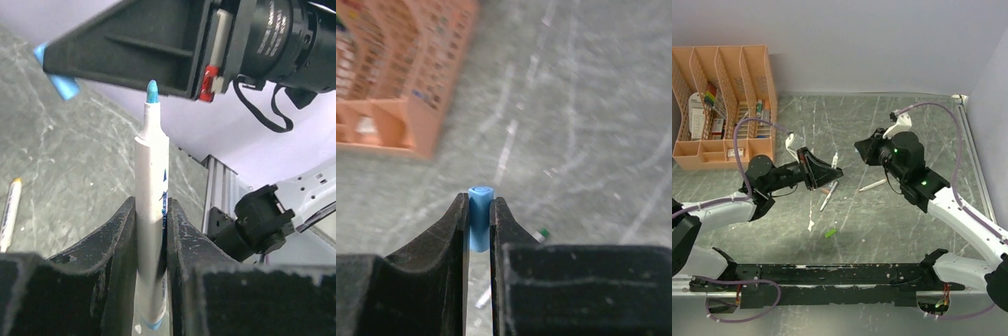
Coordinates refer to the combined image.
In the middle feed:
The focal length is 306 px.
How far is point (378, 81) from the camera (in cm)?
50.4
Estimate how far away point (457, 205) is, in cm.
13.0
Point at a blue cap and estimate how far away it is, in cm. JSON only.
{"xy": [479, 218], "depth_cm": 14.3}
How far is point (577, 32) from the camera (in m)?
0.459
